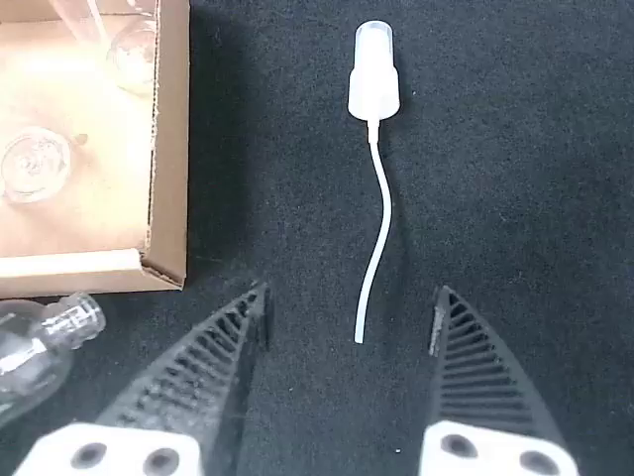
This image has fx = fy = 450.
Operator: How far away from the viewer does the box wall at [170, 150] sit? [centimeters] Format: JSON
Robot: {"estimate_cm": 19.0}
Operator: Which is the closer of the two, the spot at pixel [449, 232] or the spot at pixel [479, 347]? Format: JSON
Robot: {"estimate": "spot at pixel [479, 347]"}
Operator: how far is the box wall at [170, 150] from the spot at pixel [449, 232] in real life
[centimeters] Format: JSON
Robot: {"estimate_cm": 12.4}
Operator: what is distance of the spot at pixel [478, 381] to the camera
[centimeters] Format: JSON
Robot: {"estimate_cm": 9.3}
